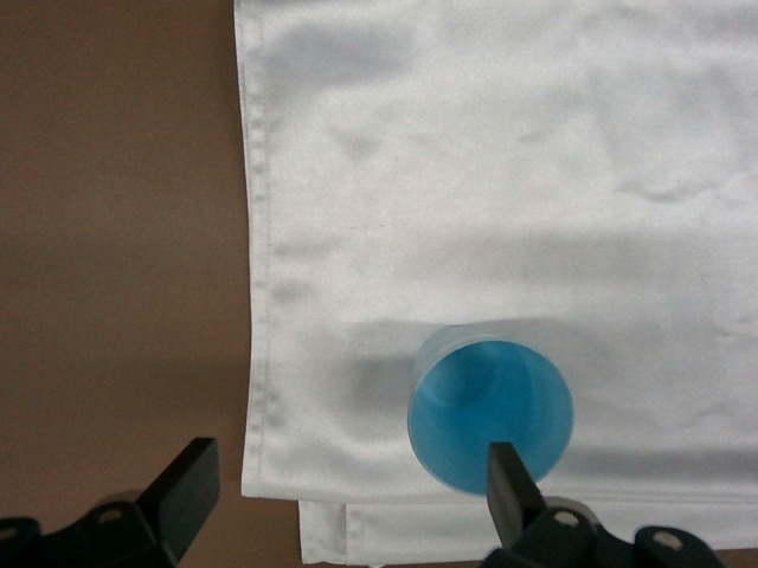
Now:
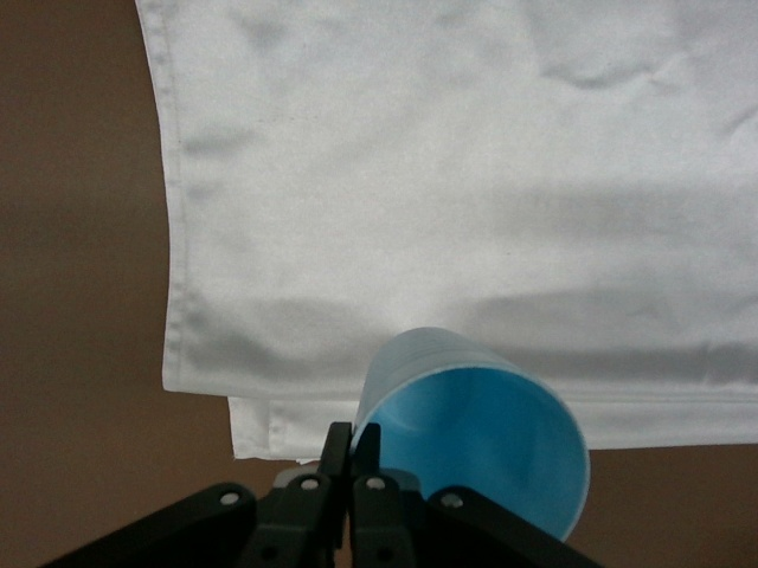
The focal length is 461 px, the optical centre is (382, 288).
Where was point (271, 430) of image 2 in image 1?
[349, 535]
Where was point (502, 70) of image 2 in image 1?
[581, 184]
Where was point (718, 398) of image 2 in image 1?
out of view
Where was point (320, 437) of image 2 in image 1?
[401, 542]
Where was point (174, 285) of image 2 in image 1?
[255, 386]
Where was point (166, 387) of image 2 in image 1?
[244, 493]
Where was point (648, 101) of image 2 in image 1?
[714, 214]
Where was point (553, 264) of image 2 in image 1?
[629, 365]
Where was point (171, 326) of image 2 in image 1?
[251, 428]
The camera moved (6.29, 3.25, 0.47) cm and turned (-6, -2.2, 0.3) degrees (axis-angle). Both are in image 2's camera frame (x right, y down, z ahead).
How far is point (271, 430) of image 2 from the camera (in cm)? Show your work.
Same point in image 1: (349, 535)
Lens distortion: small
With the camera's turn undone = (349, 535) rotated by (6, 2.2, -0.3) degrees = (369, 476)
Disparity in x = 369 - 271 = 98 px
Pixels from centre = 369 - 382 = -13 px
Depth = (focal length × move right - pixels from centre × move ahead) / disparity = (461 × 6.29 - (-13) × 0.47) / 98 = (2899.69 - (-6.11)) / 98 = 2905.8 / 98 = 29.7 cm
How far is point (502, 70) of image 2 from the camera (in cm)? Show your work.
Same point in image 1: (581, 184)
Lens distortion: small
With the camera's turn undone = (581, 184) rotated by (6, 2.2, -0.3) degrees = (608, 128)
Disparity in x = 608 - 502 = 106 px
Pixels from centre = 608 - 382 = 226 px
Depth = (focal length × move right - pixels from centre × move ahead) / disparity = (461 × 6.29 - 226 × 0.47) / 106 = (2899.69 - 106.22) / 106 = 2793.47 / 106 = 26.4 cm
